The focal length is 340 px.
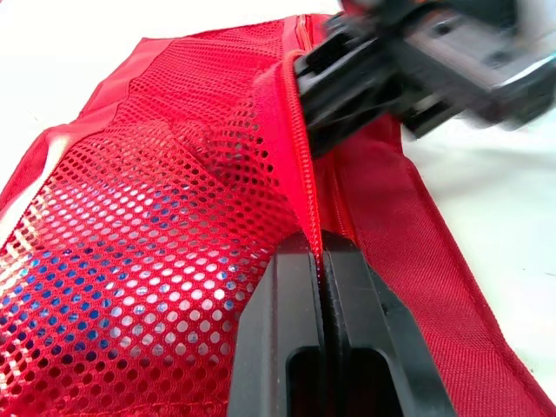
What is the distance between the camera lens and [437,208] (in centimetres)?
13.4

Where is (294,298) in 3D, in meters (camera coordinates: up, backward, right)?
(-0.017, -0.064, 0.003)

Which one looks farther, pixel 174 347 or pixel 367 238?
pixel 367 238

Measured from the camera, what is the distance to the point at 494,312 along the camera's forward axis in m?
0.10

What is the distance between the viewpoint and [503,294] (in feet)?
0.35

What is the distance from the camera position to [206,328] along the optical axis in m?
0.09

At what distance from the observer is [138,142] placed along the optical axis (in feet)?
0.48

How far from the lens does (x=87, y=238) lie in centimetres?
11.7

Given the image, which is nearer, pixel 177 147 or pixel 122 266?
pixel 122 266

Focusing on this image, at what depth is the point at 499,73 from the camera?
0.07 m

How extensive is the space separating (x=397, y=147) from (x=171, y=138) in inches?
4.05

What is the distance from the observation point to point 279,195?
0.11 metres

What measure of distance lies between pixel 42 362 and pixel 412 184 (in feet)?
0.47

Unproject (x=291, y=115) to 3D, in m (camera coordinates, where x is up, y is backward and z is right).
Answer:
(0.029, -0.104, 0.004)

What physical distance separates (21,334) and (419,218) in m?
0.14

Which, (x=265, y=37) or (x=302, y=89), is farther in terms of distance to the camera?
(x=265, y=37)

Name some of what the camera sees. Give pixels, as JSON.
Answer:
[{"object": "mesh panel", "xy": [175, 218]}]
